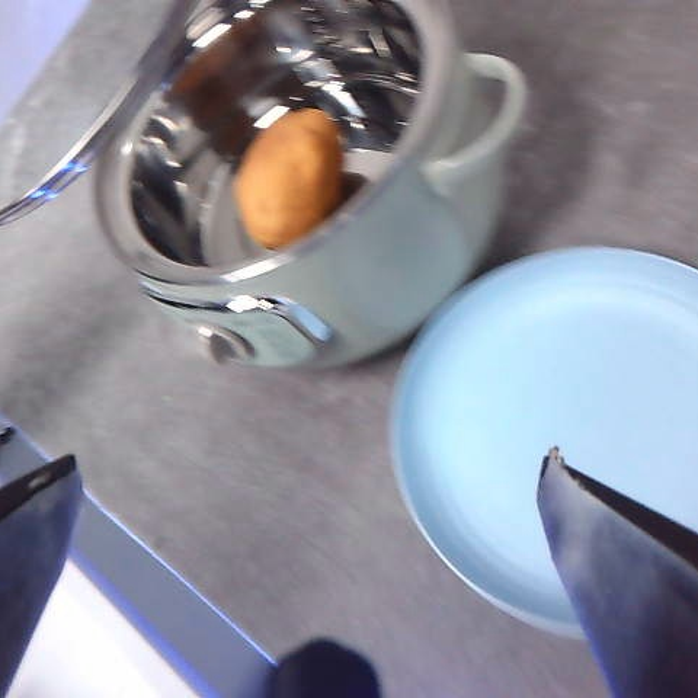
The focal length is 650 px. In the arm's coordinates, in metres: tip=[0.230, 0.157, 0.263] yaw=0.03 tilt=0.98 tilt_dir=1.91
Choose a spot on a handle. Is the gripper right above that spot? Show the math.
Handle: at (444, 173)
Where the gripper would land: (510, 635)
Error right in the image ≈ 0.016 m, after correcting for the viewing angle (in raw pixels, the point is left of the landing spot)
Error up in the image ≈ 0.193 m
Image right, in the arm's axes = (cos(yaw), sin(yaw)) = (cos(0.03), sin(0.03)) = (1.000, 0.030)
Image up, in the arm's axes = (-sin(yaw), cos(yaw)) = (-0.030, 1.000)
Move = error right × image right + error up × image up = 0.016 × (1.000, 0.030) + 0.193 × (-0.030, 1.000) = (0.010, 0.193) m
New position = tip + move = (0.230, 0.157) + (0.010, 0.193) = (0.240, 0.350) m
Length of the move = √(0.010² + 0.193²) = 0.193 m
Lined up (within 0.02 m)? 0.193 ≥ 0.02, so no
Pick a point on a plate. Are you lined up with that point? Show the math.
Plate: at (618, 356)
Where the gripper would land: (510, 635)
Error right in the image ≈ 0.080 m
Error up in the image ≈ 0.136 m
Image right, in the arm's axes = (cos(yaw), sin(yaw)) = (cos(0.03), sin(0.03)) = (1.000, 0.030)
Image up, in the arm's axes = (-sin(yaw), cos(yaw)) = (-0.030, 1.000)
Move = error right × image right + error up × image up = 0.080 × (1.000, 0.030) + 0.136 × (-0.030, 1.000) = (0.076, 0.138) m
New position = tip + move = (0.230, 0.157) + (0.076, 0.138) = (0.306, 0.295) m
Length of the move = √(0.076² + 0.138²) = 0.158 m
Lined up (within 0.02 m)? 0.158 ≥ 0.02, so no
